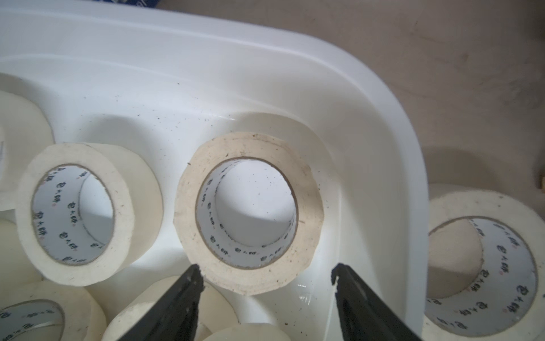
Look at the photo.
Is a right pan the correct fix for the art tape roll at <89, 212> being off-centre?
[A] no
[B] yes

A

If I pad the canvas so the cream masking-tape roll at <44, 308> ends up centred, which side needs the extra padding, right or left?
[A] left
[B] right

A

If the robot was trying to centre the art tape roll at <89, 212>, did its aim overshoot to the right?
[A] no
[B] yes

B

